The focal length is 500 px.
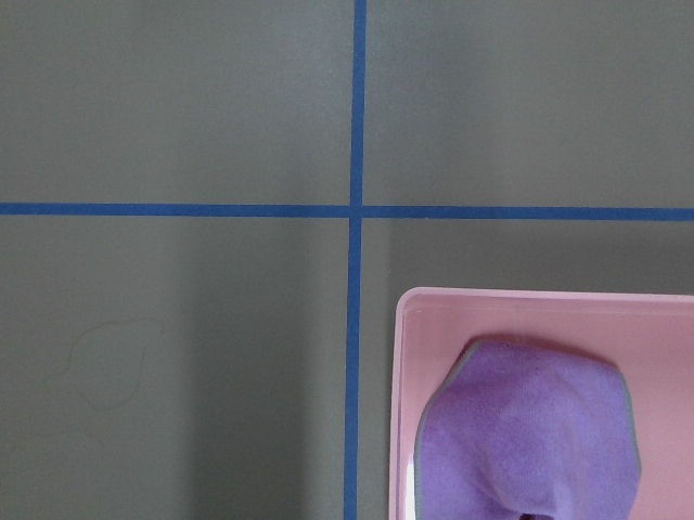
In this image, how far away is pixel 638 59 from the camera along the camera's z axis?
41.1 cm

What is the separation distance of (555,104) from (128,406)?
0.425 metres

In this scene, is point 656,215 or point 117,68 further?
point 117,68

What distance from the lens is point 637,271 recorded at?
0.395 m

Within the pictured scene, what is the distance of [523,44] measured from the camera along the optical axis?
1.364 feet

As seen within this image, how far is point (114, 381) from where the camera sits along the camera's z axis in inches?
15.95

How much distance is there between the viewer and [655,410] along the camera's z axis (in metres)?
0.381

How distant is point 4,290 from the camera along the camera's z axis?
0.415 meters

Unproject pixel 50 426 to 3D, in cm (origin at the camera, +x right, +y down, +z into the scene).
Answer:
(-24.1, 13.6, 40.4)

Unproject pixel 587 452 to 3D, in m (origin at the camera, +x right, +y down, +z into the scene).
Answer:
(0.167, 0.136, 0.350)

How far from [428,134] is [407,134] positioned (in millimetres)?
18

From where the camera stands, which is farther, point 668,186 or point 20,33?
point 20,33

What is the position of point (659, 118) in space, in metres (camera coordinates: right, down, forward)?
(0.252, -0.113, 0.405)

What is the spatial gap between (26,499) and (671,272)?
0.544 m

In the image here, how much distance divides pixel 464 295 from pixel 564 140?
193mm

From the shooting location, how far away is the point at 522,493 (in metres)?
0.300

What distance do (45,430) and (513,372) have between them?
37.1cm

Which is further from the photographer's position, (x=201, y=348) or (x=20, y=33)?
(x=20, y=33)

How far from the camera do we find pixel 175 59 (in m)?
0.426

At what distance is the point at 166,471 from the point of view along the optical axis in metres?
0.397

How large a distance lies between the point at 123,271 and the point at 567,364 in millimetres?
355
